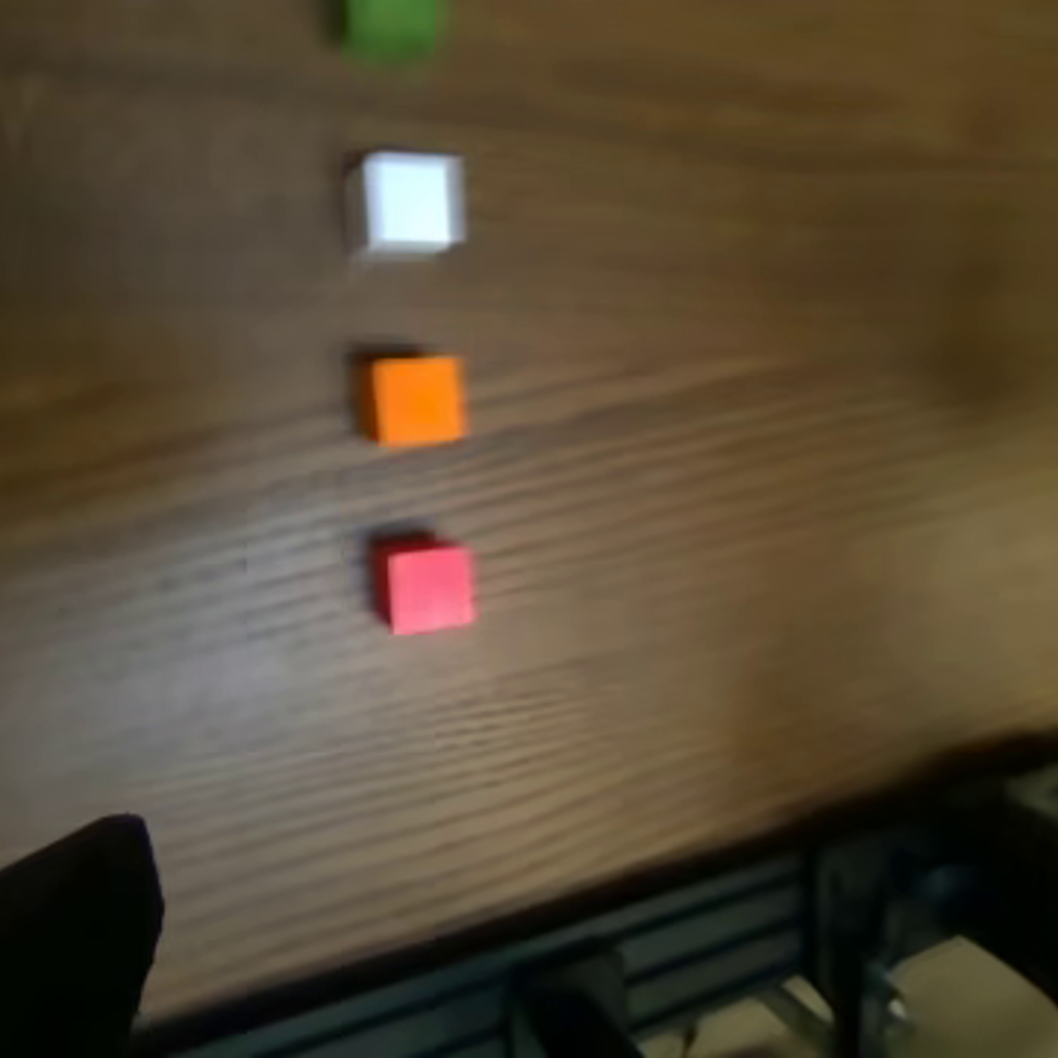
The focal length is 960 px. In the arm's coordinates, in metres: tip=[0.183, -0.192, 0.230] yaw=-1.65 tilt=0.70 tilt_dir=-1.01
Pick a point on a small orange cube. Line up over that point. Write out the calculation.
Small orange cube: at (418, 386)
Going straight down, the gripper lands at: (221, 592)
Offset right in the picture: about 0.057 m
Offset up in the picture: about 0.067 m
Picture right, in the arm's axes = (cos(yaw), sin(yaw)) = (cos(-1.65), sin(-1.65)) = (-0.079, -0.997)
Picture up, in the arm's axes = (-sin(yaw), cos(yaw)) = (0.997, -0.079)
Move = offset right * picture right + offset up * picture up = 0.057 * (-0.079, -0.997) + 0.067 * (0.997, -0.079) = (0.062, -0.062) m
Target = tip + move = (0.183, -0.192) + (0.062, -0.062) = (0.245, -0.254) m
Distance to move = sqrt(0.062^2 + (-0.062)^2) = 0.088 m
Lined up already (within 0.02 m)? 0.088 >= 0.02, so no
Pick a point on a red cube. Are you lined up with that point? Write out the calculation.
Red cube: at (424, 568)
Going straight down, the gripper lands at: (221, 592)
Offset right in the picture: about 0.060 m
Offset up in the picture: about 0.008 m
Picture right, in the arm's axes = (cos(yaw), sin(yaw)) = (cos(-1.65), sin(-1.65)) = (-0.079, -0.997)
Picture up, in the arm's axes = (-sin(yaw), cos(yaw)) = (0.997, -0.079)
Move = offset right * picture right + offset up * picture up = 0.060 * (-0.079, -0.997) + 0.008 * (0.997, -0.079) = (0.003, -0.060) m
Target = tip + move = (0.183, -0.192) + (0.003, -0.060) = (0.186, -0.252) m
Distance to move = sqrt(0.003^2 + (-0.060)^2) = 0.060 m
Lined up (within 0.02 m)? 0.060 >= 0.02, so no
